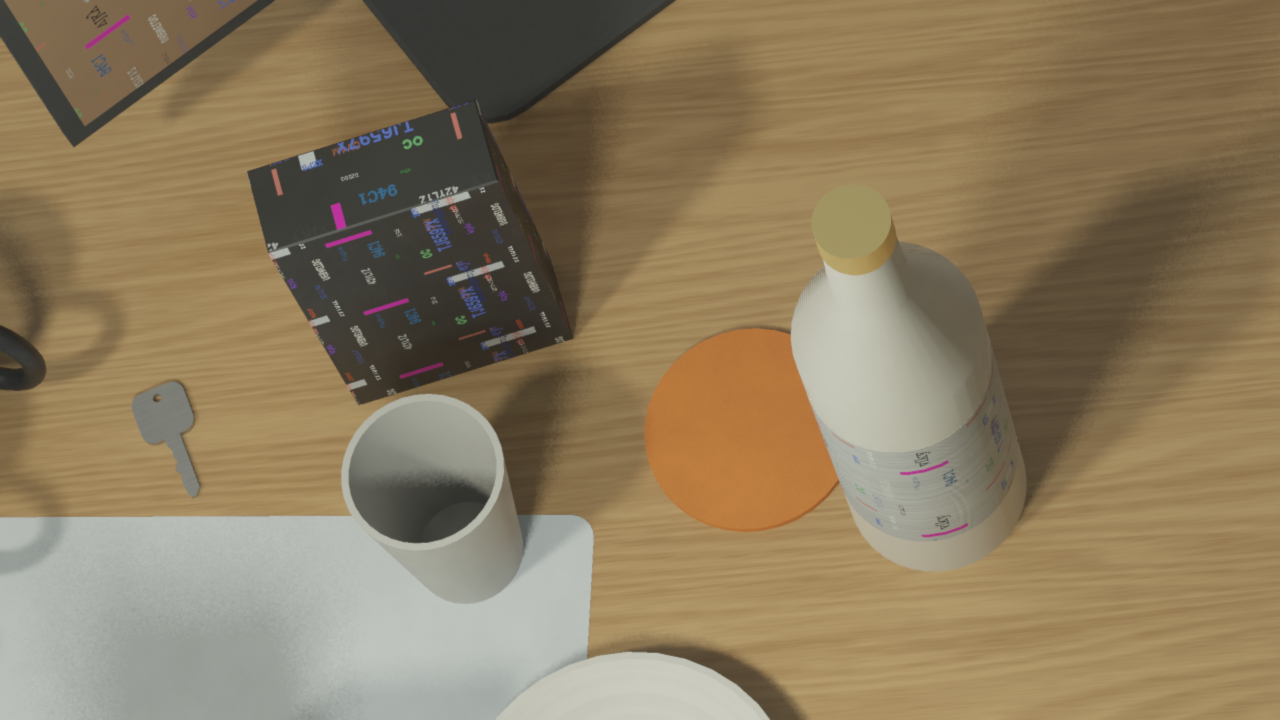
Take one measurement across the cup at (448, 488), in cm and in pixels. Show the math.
Actual size ≈ 6.6 cm
Endpoints: (390, 553), (496, 437)
Size in pixels = √((496 − 390)² + (553 − 437)²) = 157 px
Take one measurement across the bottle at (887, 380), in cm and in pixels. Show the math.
Actual size ≈ 7.4 cm
Endpoints: (812, 406), (991, 346)
Size in pixels = √((991 − 812)² + (406 − 346)²) = 189 px
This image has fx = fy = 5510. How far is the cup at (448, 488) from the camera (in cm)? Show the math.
Distance = focal length × actual size / size in pixels = 5510 × 6.6 / 157 = 231.6 cm
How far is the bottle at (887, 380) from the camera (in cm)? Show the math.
Distance = focal length × actual size / size in pixels = 5510 × 7.4 / 189 = 215.7 cm
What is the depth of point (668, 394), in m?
2.367
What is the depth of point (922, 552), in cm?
230.1
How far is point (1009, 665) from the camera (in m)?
2.304
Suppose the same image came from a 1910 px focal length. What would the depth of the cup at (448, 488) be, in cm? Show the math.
Distance = focal length × actual size / size in pixels = 1910 × 6.6 / 157 = 80.3 cm
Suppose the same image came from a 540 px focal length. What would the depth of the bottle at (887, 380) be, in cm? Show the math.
Distance = focal length × actual size / size in pixels = 540 × 7.4 / 189 = 21.1 cm
